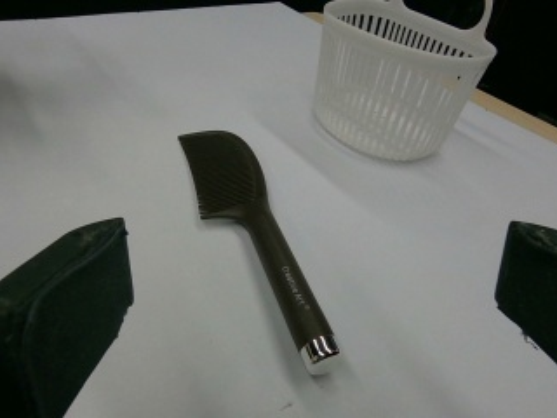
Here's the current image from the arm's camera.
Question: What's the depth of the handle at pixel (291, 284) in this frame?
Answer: 19.4 centimeters.

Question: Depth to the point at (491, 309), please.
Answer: 22.2 centimeters.

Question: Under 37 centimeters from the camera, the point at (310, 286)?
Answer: Yes.

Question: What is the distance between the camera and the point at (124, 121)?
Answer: 32.7 centimeters.

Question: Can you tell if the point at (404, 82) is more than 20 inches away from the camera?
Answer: No.

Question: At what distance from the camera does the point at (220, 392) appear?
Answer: 17.1 centimeters.

